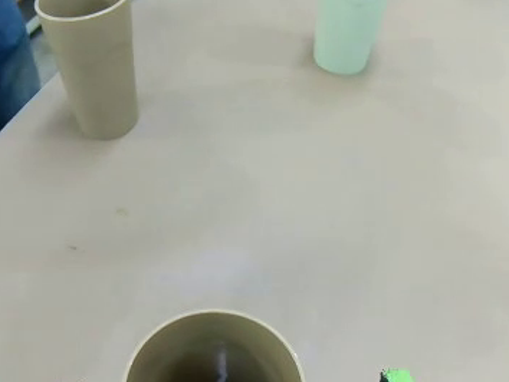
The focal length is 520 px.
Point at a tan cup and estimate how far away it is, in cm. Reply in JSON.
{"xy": [85, 58], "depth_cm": 44.9}
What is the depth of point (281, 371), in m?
0.26
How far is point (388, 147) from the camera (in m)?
0.52
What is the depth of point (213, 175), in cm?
51.1
